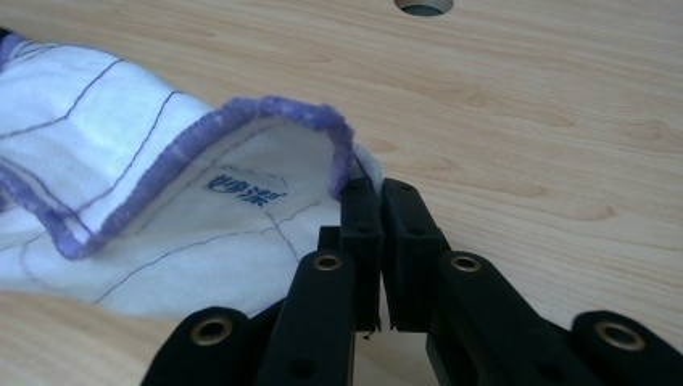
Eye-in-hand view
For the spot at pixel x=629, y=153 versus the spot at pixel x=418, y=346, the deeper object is the spot at pixel x=629, y=153.
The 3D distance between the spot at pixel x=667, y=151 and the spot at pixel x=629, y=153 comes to 0.02 m.
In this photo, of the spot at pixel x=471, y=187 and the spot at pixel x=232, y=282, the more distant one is the spot at pixel x=471, y=187.
